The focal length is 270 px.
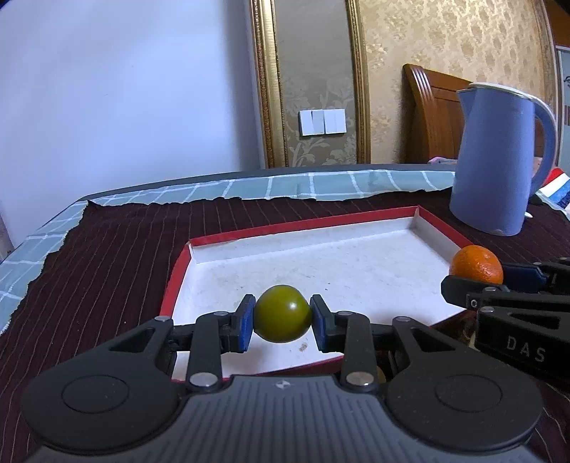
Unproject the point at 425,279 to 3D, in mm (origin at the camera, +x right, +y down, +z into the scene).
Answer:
(152, 45, 254)

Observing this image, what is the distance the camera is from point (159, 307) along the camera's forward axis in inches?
9.88

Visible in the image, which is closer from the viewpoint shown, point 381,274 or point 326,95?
point 381,274

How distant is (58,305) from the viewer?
0.811 ft

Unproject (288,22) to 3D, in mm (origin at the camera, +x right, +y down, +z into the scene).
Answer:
(17, -709, 673)

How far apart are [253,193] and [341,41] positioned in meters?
0.69

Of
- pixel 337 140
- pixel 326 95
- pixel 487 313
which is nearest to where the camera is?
pixel 487 313

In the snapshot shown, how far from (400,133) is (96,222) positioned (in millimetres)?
1122

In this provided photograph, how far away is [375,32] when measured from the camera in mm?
783

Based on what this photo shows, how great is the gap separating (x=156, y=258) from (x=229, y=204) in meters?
0.18

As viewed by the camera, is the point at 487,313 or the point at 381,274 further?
the point at 381,274

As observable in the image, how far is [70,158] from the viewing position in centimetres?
74.1

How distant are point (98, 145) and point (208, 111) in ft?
1.42

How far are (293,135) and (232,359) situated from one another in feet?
2.60

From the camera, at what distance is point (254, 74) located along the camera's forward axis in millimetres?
745

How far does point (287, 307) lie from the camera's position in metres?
0.13

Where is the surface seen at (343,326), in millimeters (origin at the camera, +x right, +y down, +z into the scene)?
(25, 37, 104)

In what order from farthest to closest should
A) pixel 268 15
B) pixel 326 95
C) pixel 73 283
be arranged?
1. pixel 326 95
2. pixel 268 15
3. pixel 73 283

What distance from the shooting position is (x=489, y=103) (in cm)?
25.8

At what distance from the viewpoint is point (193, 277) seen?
283 millimetres

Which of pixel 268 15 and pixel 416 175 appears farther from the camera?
pixel 268 15

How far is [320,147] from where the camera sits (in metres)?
0.89

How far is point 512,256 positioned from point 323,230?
0.27 metres
